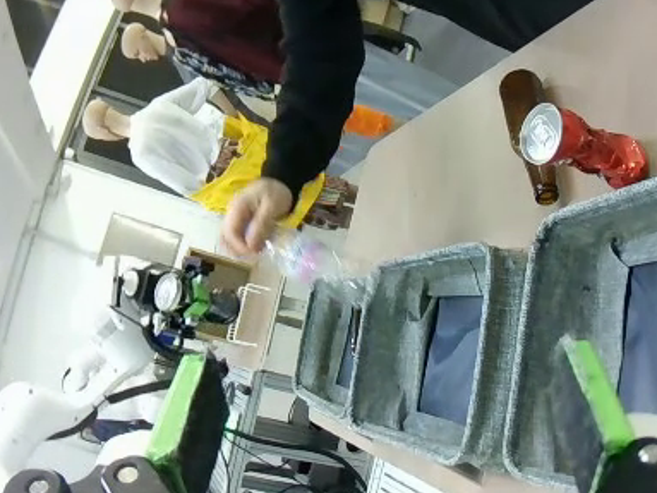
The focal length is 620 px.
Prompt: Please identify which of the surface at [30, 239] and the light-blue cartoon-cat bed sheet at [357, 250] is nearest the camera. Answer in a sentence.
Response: The camera can't see the light-blue cartoon-cat bed sheet from here.

Prompt: In this image, which is closer: the surface at [409, 205] or the surface at [647, 23]? Answer in a sentence.
Response: Between the surface at [409, 205] and the surface at [647, 23], the one more in the foreground is the surface at [647, 23].

Prompt: Locate the red can and estimate the distance from the camera (centimeters).
Response: [585, 141], 47.4 cm

Prompt: Which object has the greater depth, the surface at [268, 18] or the surface at [441, 358]? Answer in a sentence.
Response: Comparing the surface at [441, 358] and the surface at [268, 18], the more distant object is the surface at [268, 18].

